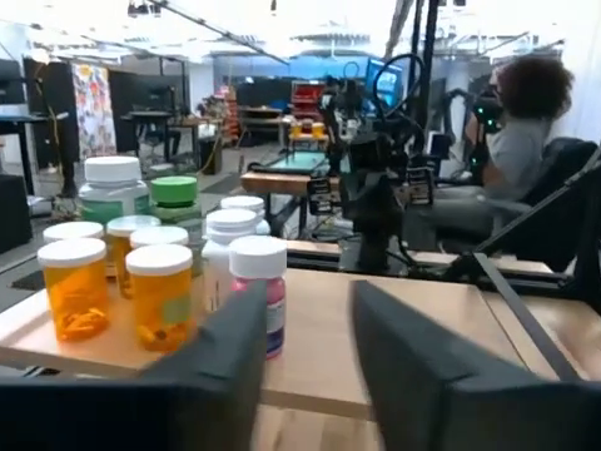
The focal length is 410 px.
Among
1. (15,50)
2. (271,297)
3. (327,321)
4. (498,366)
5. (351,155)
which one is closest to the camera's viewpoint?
(498,366)

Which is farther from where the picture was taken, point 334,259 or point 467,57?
point 467,57

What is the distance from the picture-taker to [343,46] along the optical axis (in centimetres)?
444.9

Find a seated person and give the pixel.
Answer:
(520, 125)

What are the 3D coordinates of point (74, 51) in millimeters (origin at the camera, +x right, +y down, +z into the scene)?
(-2531, -1943, 4385)

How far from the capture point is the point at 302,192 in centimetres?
184.0

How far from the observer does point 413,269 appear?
2.396 feet

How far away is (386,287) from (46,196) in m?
3.899

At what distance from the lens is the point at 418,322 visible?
0.079m

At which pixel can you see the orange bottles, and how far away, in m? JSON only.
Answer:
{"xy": [158, 303], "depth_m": 0.274}

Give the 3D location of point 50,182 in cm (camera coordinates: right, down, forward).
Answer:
(-234.2, -40.5, 365.8)

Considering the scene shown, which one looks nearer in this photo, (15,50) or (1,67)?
(1,67)

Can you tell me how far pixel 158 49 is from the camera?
4417 mm

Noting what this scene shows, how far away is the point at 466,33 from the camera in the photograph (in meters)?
4.164

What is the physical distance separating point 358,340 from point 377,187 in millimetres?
508

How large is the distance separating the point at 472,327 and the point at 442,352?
285 mm

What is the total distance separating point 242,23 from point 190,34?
1.897 ft

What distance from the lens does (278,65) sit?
456.3cm

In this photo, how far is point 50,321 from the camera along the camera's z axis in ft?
1.013
